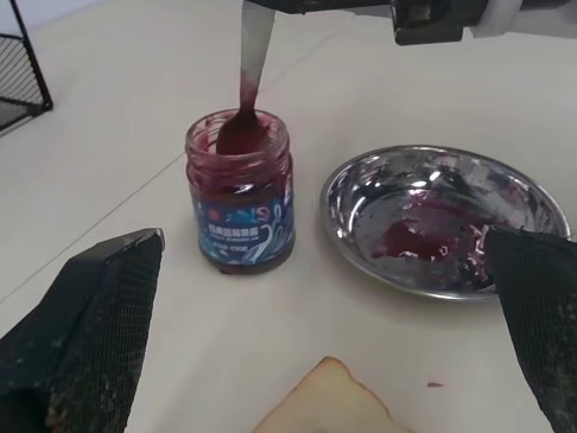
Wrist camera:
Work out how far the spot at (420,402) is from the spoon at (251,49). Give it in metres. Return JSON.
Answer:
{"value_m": 0.177}
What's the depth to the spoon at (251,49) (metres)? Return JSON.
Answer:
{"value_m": 0.220}
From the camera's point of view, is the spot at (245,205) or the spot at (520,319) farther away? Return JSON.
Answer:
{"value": "spot at (245,205)"}
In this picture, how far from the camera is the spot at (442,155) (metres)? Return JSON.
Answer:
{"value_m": 0.316}
